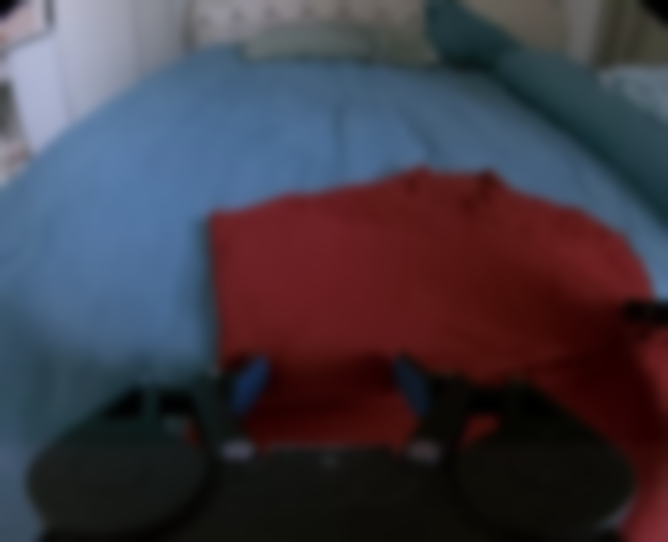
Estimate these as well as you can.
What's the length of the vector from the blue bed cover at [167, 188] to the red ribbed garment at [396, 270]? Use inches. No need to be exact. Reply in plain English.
Roughly 9 inches in a straight line.
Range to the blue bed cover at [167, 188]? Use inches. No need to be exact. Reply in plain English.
About 11 inches.
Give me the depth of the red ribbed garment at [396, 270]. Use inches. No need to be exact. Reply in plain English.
I'd estimate 8 inches.
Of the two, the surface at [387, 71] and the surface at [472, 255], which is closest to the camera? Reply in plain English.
The surface at [472, 255], by the look of it.
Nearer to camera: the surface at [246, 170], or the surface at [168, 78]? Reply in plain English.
It's the surface at [246, 170].
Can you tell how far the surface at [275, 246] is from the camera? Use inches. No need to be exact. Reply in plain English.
I'd estimate 8 inches.
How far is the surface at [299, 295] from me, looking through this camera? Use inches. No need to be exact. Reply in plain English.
About 7 inches from the camera.
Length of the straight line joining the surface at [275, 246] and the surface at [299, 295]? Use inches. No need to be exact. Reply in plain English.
I'd say 2 inches.
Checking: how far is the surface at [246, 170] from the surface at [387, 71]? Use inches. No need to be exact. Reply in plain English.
My estimate is 26 inches.
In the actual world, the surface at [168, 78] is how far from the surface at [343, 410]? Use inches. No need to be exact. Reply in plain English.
Around 35 inches.
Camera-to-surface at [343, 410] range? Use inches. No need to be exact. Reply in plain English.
6 inches, roughly.
